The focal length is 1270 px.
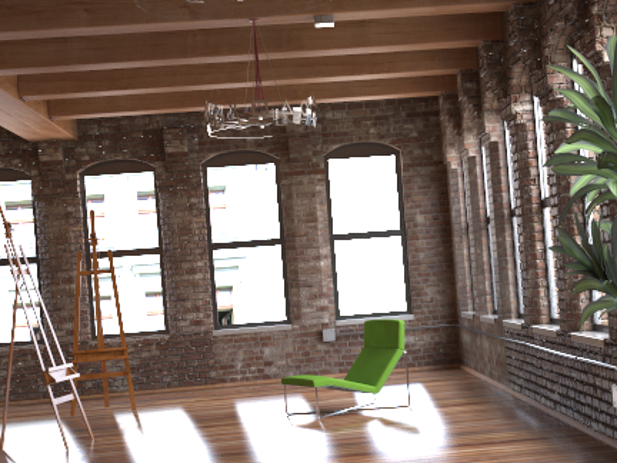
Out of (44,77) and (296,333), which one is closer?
(44,77)

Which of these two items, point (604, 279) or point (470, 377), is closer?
point (604, 279)

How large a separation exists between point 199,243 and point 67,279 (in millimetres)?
1609

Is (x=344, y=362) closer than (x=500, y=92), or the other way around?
(x=500, y=92)

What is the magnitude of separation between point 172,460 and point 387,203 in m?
7.11

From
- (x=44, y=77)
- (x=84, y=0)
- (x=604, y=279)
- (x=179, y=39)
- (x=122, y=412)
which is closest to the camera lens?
(x=604, y=279)

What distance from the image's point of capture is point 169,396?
47.9 ft

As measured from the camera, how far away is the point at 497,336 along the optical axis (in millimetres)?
12195

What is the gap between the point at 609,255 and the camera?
498 cm

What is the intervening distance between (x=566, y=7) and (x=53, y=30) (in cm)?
370

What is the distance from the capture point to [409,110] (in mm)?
15482

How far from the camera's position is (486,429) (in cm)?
933

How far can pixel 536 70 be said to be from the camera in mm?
9244

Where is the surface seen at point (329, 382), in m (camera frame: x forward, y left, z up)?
(10.98, -0.18, -1.31)

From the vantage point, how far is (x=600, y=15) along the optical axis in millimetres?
7619

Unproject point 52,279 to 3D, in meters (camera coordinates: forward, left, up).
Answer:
(15.37, 3.04, -0.57)

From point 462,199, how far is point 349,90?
7.37 ft

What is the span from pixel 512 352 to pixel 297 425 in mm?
2237

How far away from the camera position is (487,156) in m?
12.2

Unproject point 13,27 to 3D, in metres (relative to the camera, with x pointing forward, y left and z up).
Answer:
(9.16, 2.07, 1.44)

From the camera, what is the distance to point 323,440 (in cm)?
949

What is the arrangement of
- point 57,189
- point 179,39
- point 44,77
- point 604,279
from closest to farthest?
point 604,279 → point 179,39 → point 44,77 → point 57,189

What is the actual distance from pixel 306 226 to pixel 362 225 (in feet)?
2.34
